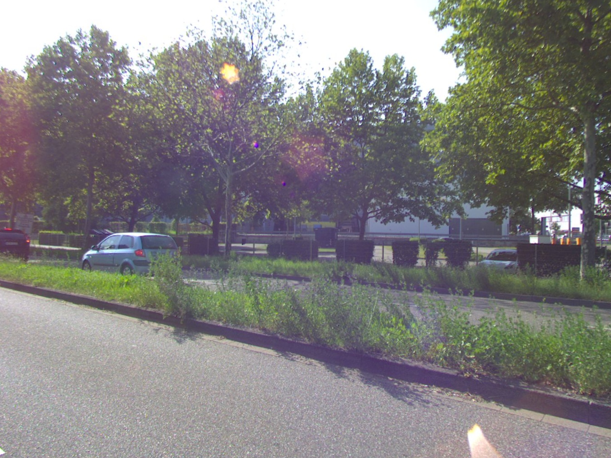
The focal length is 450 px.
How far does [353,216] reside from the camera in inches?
1148

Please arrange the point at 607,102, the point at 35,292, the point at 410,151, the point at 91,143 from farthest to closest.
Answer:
the point at 91,143
the point at 410,151
the point at 607,102
the point at 35,292

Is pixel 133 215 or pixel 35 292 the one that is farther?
pixel 133 215

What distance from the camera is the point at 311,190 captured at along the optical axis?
1287 inches

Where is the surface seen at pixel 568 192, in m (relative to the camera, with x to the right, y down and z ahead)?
(43.47, -5.92, 74.50)

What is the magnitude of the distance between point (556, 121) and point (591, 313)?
7.33 meters

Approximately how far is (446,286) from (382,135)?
16.0 metres

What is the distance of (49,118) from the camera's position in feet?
93.3

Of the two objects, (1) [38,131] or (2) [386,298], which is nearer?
(2) [386,298]

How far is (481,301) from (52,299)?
948 cm

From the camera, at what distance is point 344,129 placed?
28796 millimetres

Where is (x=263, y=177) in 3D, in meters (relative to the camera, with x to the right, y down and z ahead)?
(-3.21, -3.86, 35.16)

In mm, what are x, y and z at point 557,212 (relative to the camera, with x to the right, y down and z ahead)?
(41731, -2763, 74705)

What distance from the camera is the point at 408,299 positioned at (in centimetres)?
1101

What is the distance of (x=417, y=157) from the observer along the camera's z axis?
79.7 feet

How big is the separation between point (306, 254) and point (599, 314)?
19.6 meters

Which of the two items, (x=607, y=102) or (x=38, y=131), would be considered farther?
(x=38, y=131)

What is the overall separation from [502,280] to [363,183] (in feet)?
45.5

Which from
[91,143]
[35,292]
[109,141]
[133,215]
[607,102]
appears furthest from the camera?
[133,215]

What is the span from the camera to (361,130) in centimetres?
2609

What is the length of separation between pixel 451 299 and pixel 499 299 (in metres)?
1.30

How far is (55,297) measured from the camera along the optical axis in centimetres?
950

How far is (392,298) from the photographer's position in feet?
37.0
